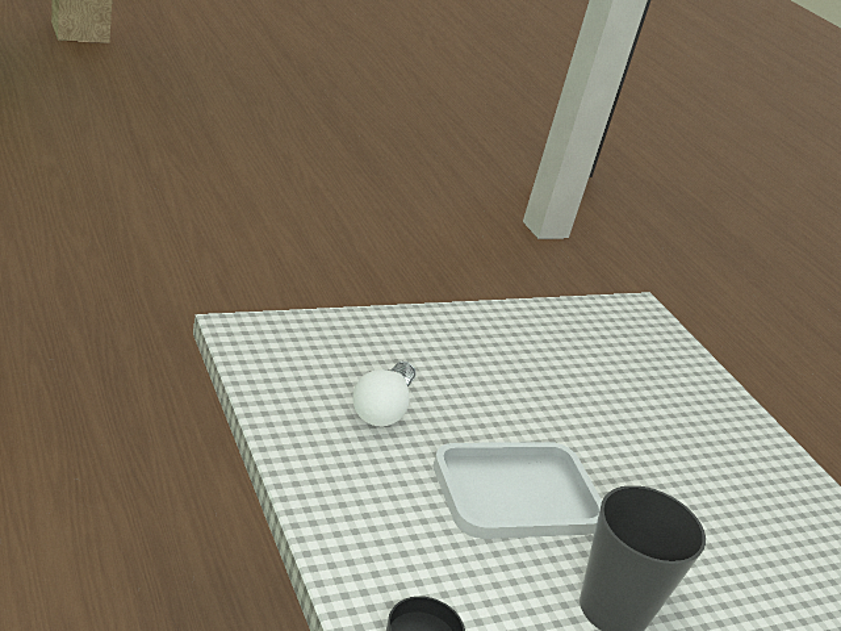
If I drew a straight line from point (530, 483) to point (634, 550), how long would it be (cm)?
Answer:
21.6 cm
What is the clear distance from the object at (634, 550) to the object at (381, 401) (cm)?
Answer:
24.2 cm
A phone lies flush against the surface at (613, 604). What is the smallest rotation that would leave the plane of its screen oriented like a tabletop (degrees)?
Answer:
83 degrees
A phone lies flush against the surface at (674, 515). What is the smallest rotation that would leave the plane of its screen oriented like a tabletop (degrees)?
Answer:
82 degrees
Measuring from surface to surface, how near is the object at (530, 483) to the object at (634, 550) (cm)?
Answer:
5.6 cm
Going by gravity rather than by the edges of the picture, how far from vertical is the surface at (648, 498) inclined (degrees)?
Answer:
8 degrees
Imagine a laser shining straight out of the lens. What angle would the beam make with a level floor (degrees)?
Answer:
32 degrees
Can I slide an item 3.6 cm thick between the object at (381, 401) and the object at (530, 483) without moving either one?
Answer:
Yes
